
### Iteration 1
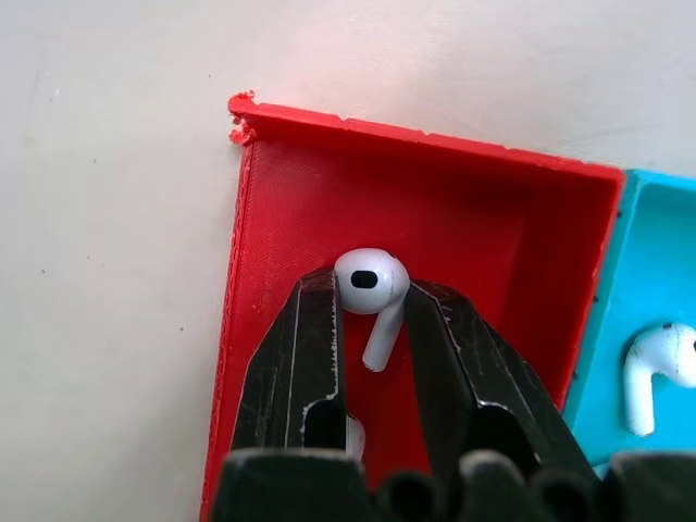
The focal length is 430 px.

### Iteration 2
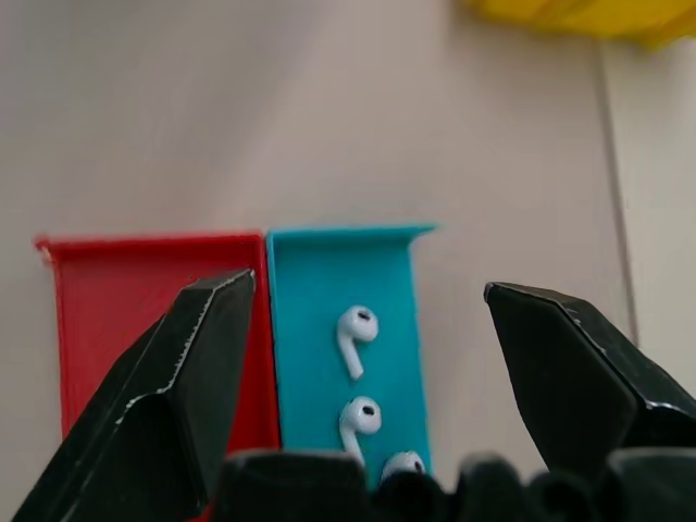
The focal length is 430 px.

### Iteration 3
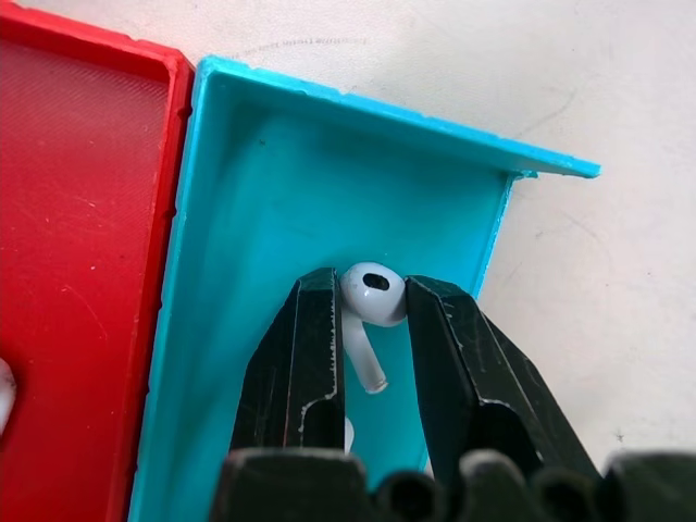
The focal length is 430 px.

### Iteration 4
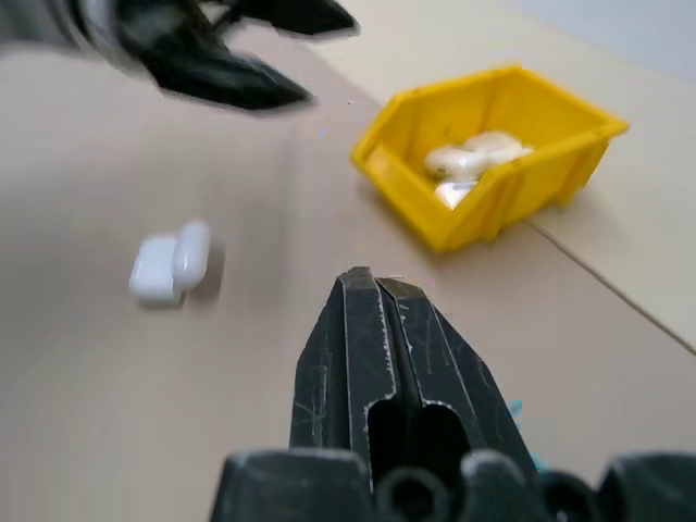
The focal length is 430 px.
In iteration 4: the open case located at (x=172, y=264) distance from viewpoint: 10.7 inches.
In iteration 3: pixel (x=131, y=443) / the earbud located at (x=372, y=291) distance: 2.4 inches.
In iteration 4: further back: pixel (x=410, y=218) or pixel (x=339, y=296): Pixel (x=410, y=218).
